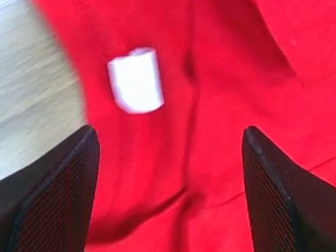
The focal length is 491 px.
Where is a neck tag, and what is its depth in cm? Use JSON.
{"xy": [136, 81], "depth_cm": 20.6}
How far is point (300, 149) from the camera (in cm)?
24.3
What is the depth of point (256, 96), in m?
0.227
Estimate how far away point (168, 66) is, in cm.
21.6
